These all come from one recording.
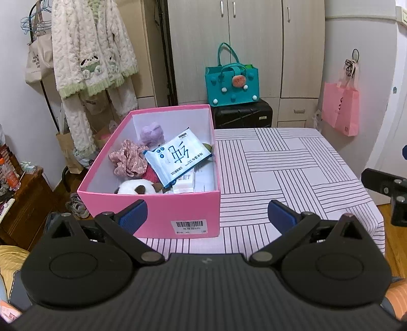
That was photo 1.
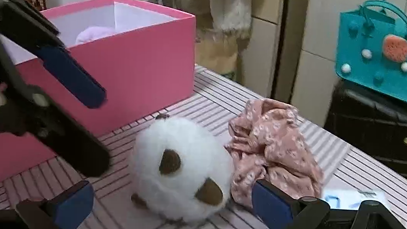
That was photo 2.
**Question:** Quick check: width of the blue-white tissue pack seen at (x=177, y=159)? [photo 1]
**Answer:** Around 6.9 cm across.

